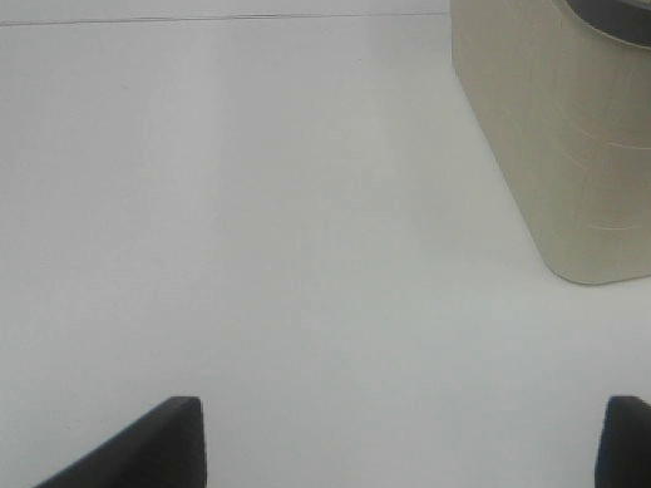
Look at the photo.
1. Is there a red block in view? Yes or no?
no
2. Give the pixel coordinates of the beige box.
(629, 149)
